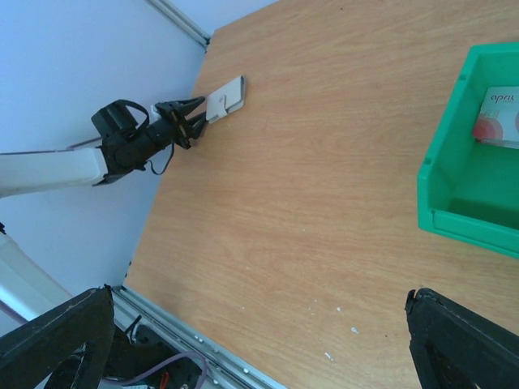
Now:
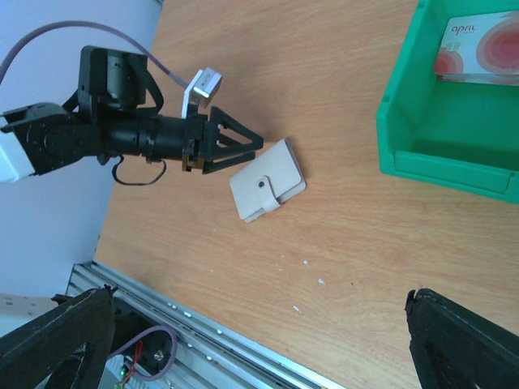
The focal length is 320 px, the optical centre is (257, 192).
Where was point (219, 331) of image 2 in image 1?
[245, 370]
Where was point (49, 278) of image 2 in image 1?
hidden
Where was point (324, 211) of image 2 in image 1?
[359, 259]
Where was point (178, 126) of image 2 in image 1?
moved
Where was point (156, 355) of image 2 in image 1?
[181, 388]
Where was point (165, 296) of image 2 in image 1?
[192, 328]
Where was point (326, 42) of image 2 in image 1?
[365, 97]
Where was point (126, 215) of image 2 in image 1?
[159, 245]
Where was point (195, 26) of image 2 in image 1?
[237, 71]
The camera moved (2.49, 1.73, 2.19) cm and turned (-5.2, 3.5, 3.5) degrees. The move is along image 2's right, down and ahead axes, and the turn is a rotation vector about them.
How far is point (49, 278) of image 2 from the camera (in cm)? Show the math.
Match in image 1: hidden, so can't triangulate
Estimated depth ~ 72.5 cm
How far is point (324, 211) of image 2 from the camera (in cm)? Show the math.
Match in image 1: (359, 259)
Lens distortion: small
Corrected for the turn = (359, 259) rotated by (5.2, -3.5, -3.5) degrees = (340, 223)
Disparity in x = 340 - 324 = 16 px
Pixels from centre = 340 - 257 = 83 px
Depth = (focal length * move right - pixels from centre * move ahead) / disparity = (320 * 2.49 - 83 * 2.19) / 16 = (796.8 - 181.77) / 16 = 615.03 / 16 = 38.4 cm
